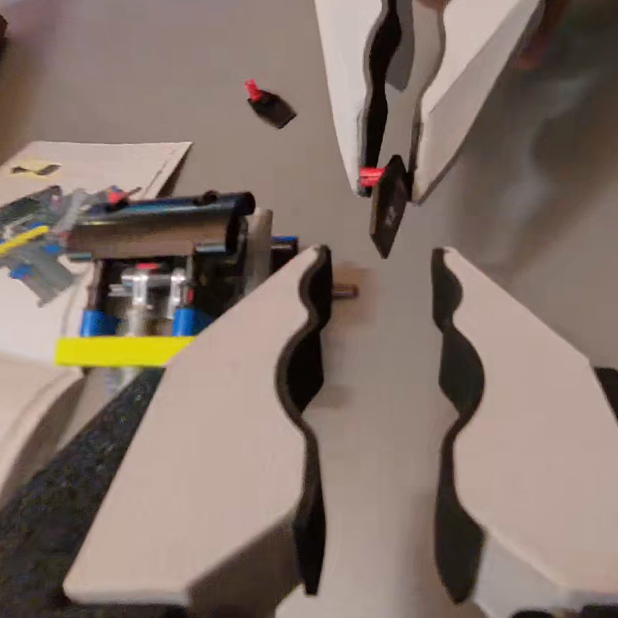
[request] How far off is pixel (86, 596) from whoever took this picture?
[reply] 6.7 cm
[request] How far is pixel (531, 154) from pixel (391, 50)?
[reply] 8.9 cm
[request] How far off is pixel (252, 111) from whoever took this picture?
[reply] 30.3 cm
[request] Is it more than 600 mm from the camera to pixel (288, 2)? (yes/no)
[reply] no
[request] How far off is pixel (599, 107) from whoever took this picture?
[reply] 22.7 cm
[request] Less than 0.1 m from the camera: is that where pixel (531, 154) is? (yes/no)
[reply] no
